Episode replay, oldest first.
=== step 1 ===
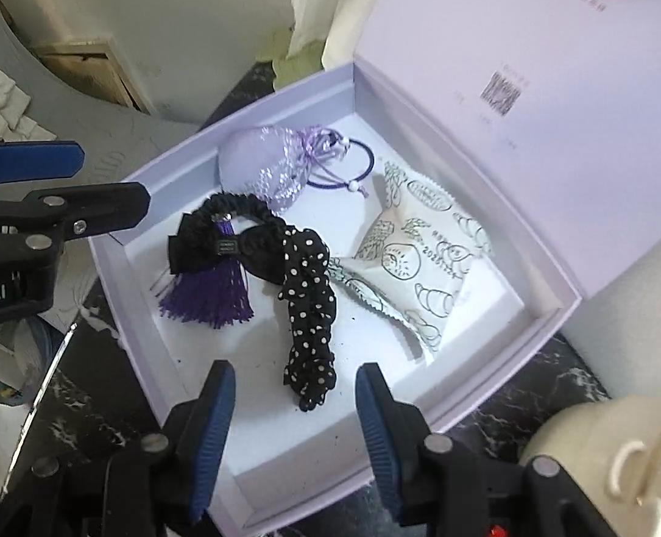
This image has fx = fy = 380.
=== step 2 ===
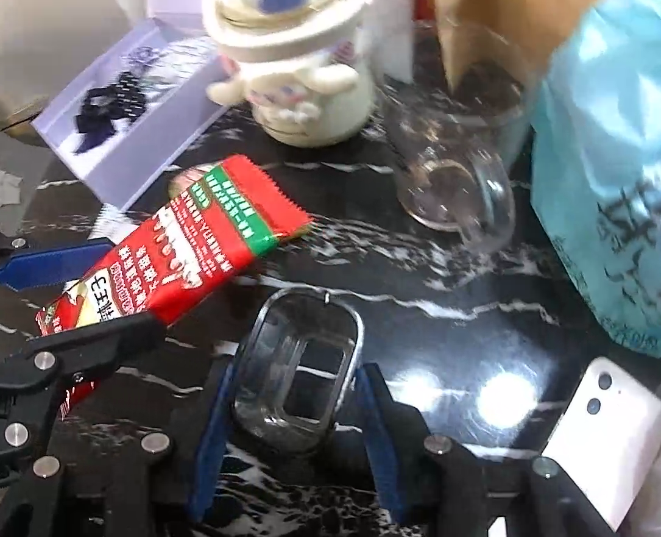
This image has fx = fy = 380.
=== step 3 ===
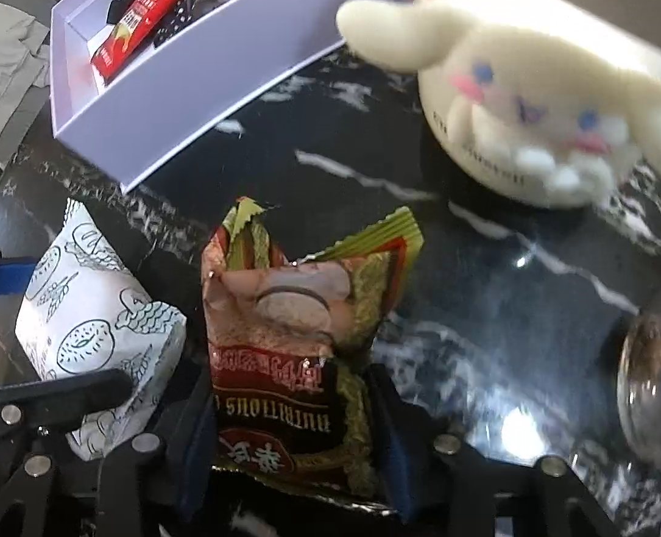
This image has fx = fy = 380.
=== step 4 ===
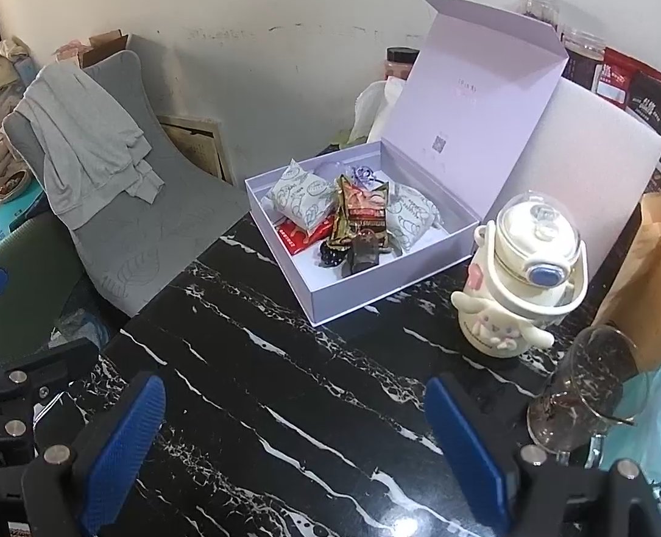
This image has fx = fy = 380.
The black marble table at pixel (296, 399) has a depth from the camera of 36 cm.
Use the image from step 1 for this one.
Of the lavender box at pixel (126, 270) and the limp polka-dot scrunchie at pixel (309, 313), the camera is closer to the limp polka-dot scrunchie.
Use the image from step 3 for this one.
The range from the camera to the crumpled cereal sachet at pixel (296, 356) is 9 cm.
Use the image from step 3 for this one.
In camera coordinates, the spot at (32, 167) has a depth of 22 cm.
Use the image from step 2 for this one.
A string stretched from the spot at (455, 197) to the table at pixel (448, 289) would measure 6 cm.
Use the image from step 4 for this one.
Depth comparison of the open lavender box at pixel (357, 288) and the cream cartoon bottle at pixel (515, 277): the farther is the open lavender box.
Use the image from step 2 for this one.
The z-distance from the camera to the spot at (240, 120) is 34 cm.
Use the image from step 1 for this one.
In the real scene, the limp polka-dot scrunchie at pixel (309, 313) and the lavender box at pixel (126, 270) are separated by 14 cm, point to point.
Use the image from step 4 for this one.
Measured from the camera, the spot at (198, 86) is 95 cm away.
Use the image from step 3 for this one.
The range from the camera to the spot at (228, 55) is 15 cm.
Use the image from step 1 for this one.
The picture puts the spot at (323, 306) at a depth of 21 cm.
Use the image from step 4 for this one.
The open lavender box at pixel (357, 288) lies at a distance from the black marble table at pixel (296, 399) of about 13 cm.
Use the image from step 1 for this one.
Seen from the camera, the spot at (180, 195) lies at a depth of 26 cm.
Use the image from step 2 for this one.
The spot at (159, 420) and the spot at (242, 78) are 24 cm apart.
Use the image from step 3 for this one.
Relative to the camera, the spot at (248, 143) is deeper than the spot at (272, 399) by 8 cm.
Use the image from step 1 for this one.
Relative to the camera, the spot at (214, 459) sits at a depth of 8 cm.
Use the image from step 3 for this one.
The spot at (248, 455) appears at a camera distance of 10 cm.
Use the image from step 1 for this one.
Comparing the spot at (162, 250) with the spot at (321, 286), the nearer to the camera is the spot at (321, 286).
